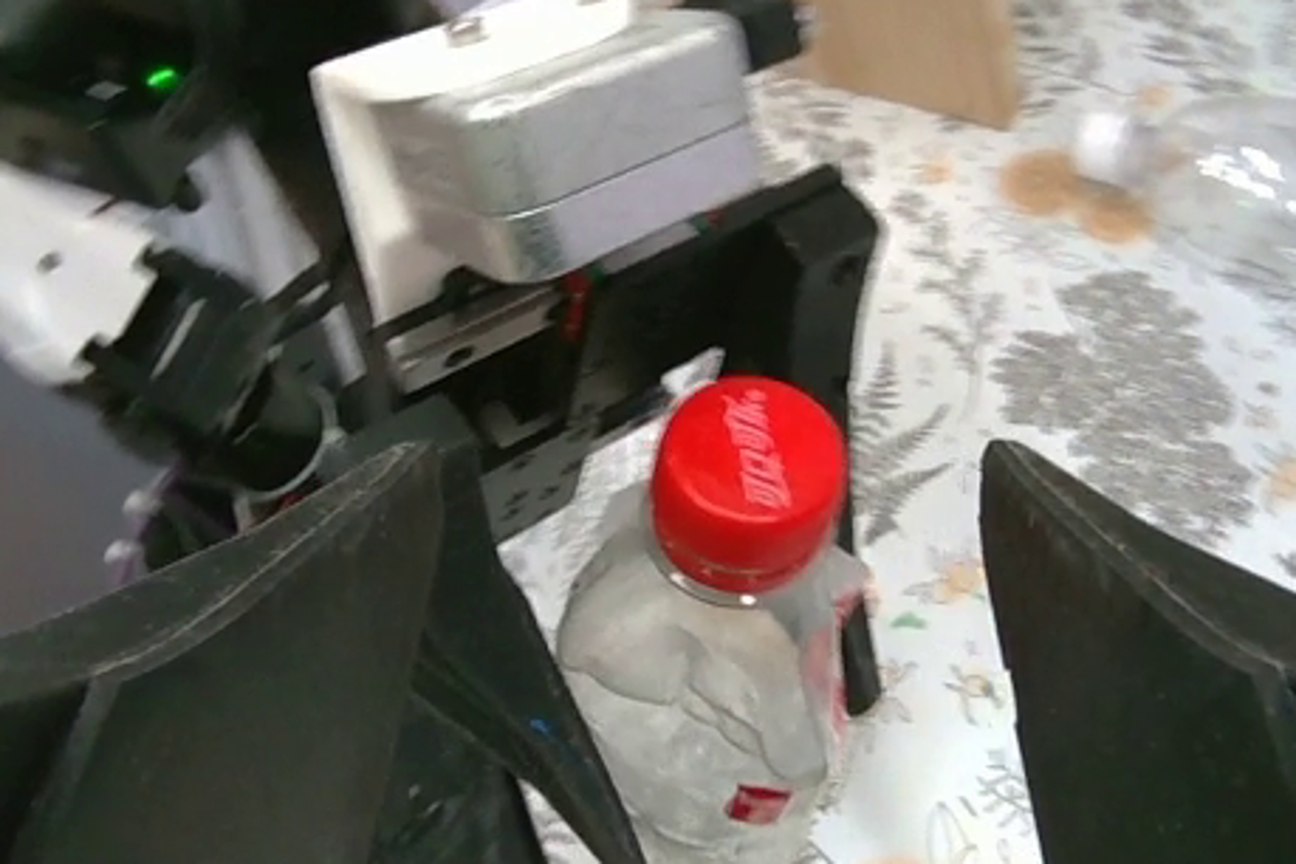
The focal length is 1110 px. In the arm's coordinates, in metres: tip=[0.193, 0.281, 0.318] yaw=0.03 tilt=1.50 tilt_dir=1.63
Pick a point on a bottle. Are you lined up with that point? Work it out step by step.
Bottle: pixel (696, 650)
Where the gripper would land, going straight down: (750, 526)
Error right in the image ≈ -0.020 m
Error up in the image ≈ -0.005 m
Image right, in the arm's axes = (cos(yaw), sin(yaw)) = (cos(0.03), sin(0.03)) = (1.000, 0.030)
Image up, in the arm's axes = (-sin(yaw), cos(yaw)) = (-0.030, 1.000)
Move = error right × image right + error up × image up = -0.020 × (1.000, 0.030) + (-0.005) × (-0.030, 1.000) = (-0.020, -0.006) m
New position = tip + move = (0.193, 0.281) + (-0.020, -0.006) = (0.173, 0.275) m
Distance to move = √((-0.020)² + (-0.006)²) = 0.021 m
Lined up (within 0.02 m)? 0.021 ≥ 0.02, so no
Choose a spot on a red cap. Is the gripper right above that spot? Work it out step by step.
Red cap: pixel (752, 467)
Where the gripper would land, going straight down: (750, 526)
Error right in the image ≈ 0.001 m
Error up in the image ≈ 0.008 m
Image right, in the arm's axes = (cos(yaw), sin(yaw)) = (cos(0.03), sin(0.03)) = (1.000, 0.030)
Image up, in the arm's axes = (-sin(yaw), cos(yaw)) = (-0.030, 1.000)
Move = error right × image right + error up × image up = 0.001 × (1.000, 0.030) + 0.008 × (-0.030, 1.000) = (0.001, 0.008) m
New position = tip + move = (0.193, 0.281) + (0.001, 0.008) = (0.194, 0.289) m
Distance to move = √(0.001² + 0.008²) = 0.008 m
Lined up (within 0.02 m)? 0.008 < 0.02, so yes
